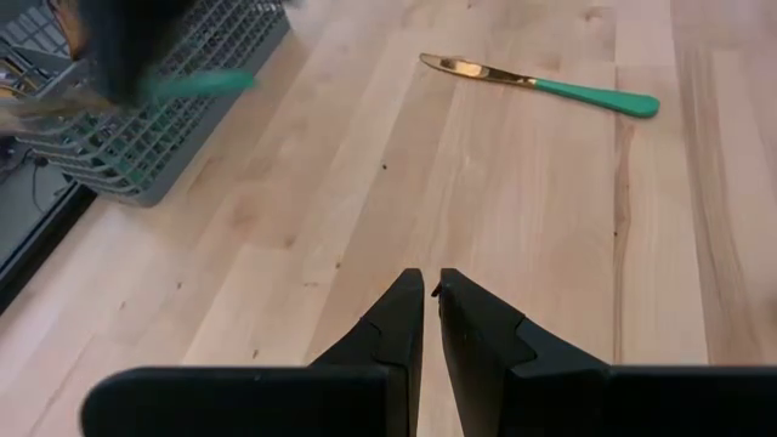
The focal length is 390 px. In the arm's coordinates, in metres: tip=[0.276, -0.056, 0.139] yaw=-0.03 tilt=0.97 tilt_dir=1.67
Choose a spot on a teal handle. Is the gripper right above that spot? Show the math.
Teal handle: at (637, 105)
Spot straight below the gripper: (454, 399)
Gap right in the image ~ 0.167 m
Gap up in the image ~ 0.212 m
Image right, in the arm's axes = (cos(yaw), sin(yaw)) = (cos(-0.03), sin(-0.03)) = (1.000, -0.030)
Image up, in the arm's axes = (-sin(yaw), cos(yaw)) = (0.030, 1.000)
Move = gap right * image right + gap up * image up = 0.167 * (1.000, -0.030) + 0.212 * (0.030, 1.000) = (0.173, 0.207) m
Target = tip + move = (0.276, -0.056) + (0.173, 0.207) = (0.449, 0.151) m
Length of the move = sqrt(0.173**2 + 0.207**2) = 0.270 m
Lined up (within 0.02 m)? 0.270 >= 0.02, so no
